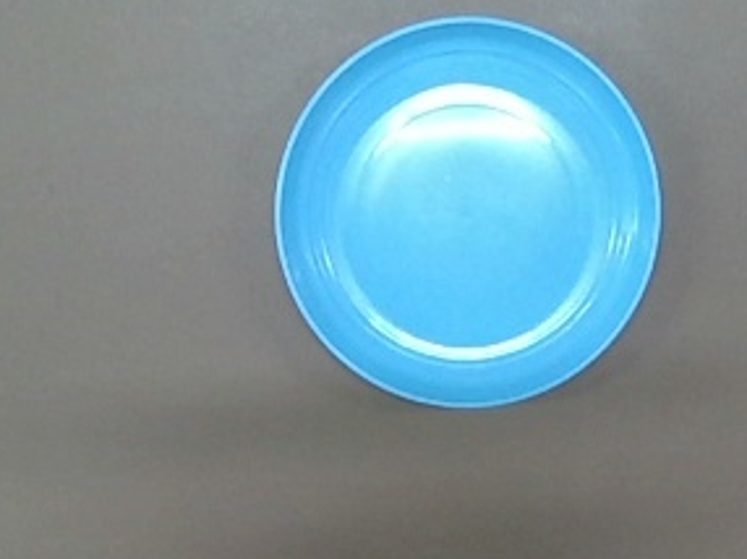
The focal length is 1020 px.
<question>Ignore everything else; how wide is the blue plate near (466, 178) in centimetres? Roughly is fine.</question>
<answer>20 cm</answer>
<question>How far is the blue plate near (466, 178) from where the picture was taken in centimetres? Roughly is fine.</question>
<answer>53 cm</answer>
